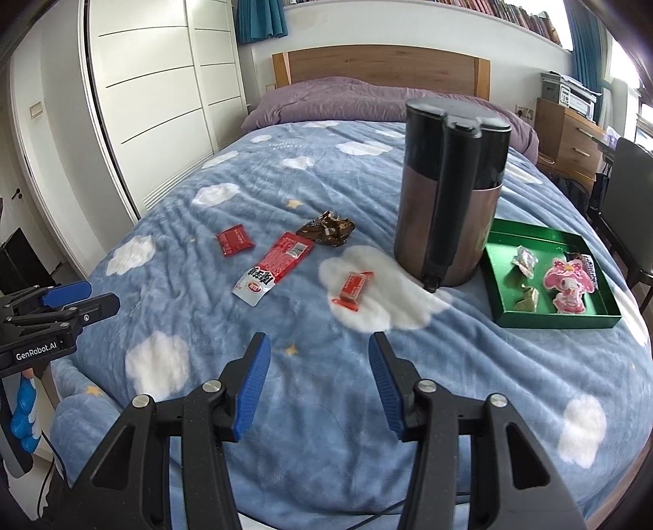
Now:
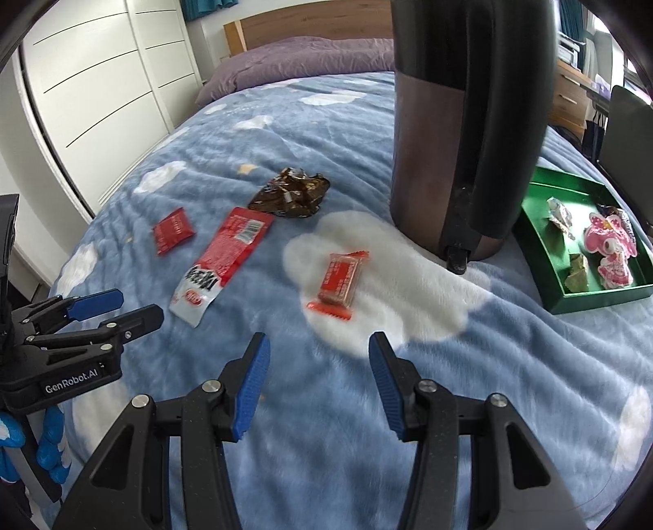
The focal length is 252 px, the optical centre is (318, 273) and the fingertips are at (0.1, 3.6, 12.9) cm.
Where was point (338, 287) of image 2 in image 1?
[352, 291]
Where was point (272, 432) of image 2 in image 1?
[301, 372]
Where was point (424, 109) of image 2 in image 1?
[415, 187]
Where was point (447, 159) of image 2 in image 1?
[426, 219]
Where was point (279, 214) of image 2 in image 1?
[318, 241]
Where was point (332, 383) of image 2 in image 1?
[342, 345]
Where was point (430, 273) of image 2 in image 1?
[410, 289]
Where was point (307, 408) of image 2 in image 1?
[325, 357]
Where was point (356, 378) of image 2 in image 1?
[357, 344]
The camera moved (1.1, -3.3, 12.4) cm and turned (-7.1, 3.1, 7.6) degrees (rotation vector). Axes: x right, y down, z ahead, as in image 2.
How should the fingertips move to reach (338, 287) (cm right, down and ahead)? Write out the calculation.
Match in image 1: (352, 291)
Lens distortion: small
Corrected for the turn = (352, 291) rotated by (7.1, -3.1, -7.6) degrees = (338, 256)
Shift in y = 256 - 287 = -31 px
Pixels from centre = 256 - 273 = -17 px
Depth = (focal length · move down - pixels from centre · move ahead) / shift = (252 · (-3.3) - (-17) · 12.4) / (-31) = (-831.6 - (-210.8)) / (-31) = -620.8 / (-31) = 20.0 cm
Right of the camera = (x - centre x) · depth / focal length = (338 - 318) · 20.0 / 252 = 1.6 cm
Down from the camera = (y - centre y) · depth / focal length = (287 - 273) · 20.0 / 252 = 1.1 cm
From the fingertips = (right, down, depth) - fingertips = (1.6, 1.1, 20.0) - (0.1, 3.6, 12.9) = (1.5, -2.5, 7.1) cm
Between the fingers? no
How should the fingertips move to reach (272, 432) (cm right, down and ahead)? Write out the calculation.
Match in image 1: (301, 372)
Lens distortion: too large to triangulate
Depth by eye ≈ 14.8 cm
Right of the camera ≈ -3.2 cm
Down from the camera ≈ 11.1 cm
From the fingertips = (right, down, depth) - fingertips = (-3.2, 11.1, 14.8) - (0.1, 3.6, 12.9) = (-3.3, 7.5, 1.9) cm
Between the fingers? no
